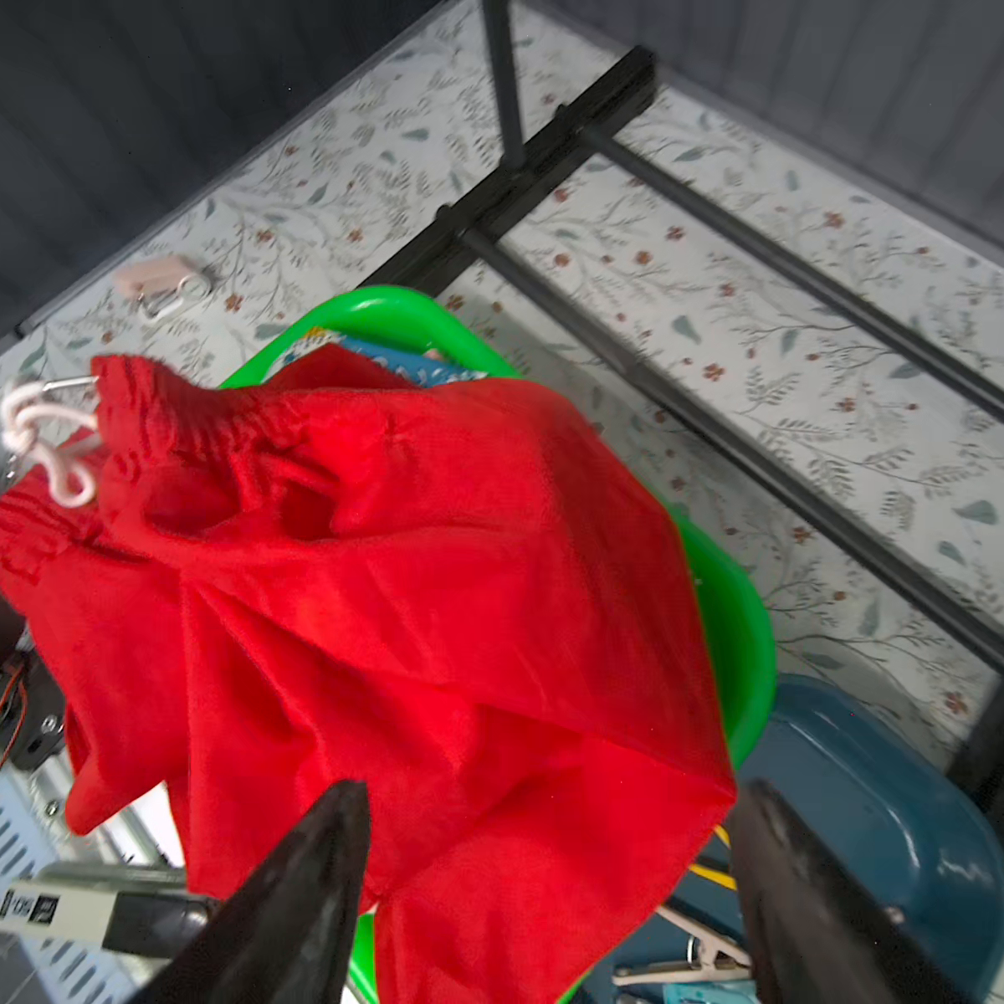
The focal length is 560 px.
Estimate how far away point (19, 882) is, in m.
0.330
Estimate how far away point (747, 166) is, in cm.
54.3
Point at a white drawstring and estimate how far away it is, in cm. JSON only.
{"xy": [25, 409], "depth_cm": 20.6}
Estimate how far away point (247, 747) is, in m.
0.214
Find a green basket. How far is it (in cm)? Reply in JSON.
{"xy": [388, 315], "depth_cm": 39.6}
